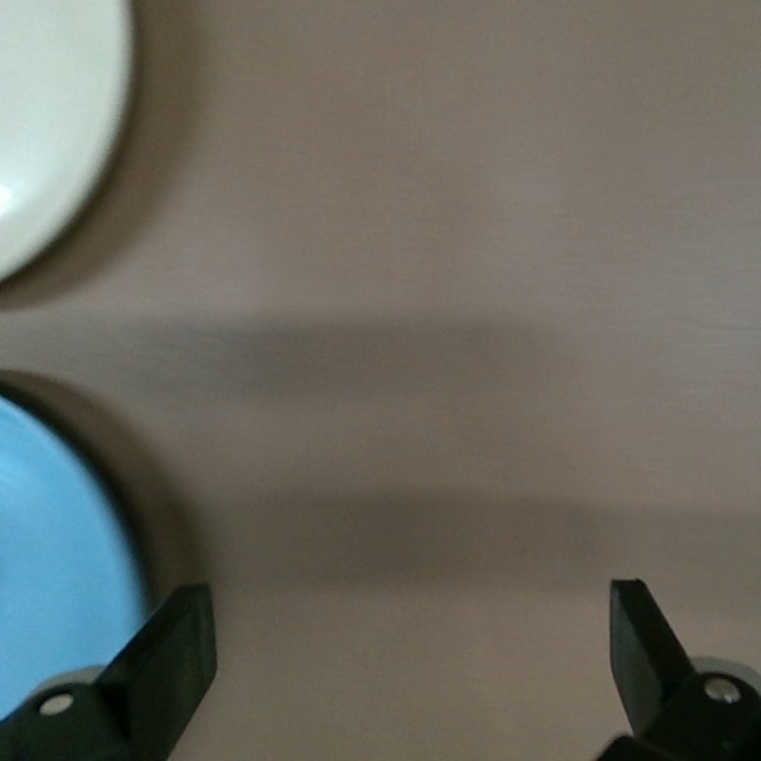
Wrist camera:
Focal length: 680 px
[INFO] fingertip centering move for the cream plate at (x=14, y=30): 167 millimetres left, 174 millimetres up.
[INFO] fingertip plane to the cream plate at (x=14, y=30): 128 millimetres.
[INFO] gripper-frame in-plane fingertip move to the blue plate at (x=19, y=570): 164 millimetres left, 42 millimetres down.
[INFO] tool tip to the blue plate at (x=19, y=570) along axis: 100 millimetres.
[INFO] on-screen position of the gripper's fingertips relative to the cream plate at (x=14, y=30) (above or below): Below.
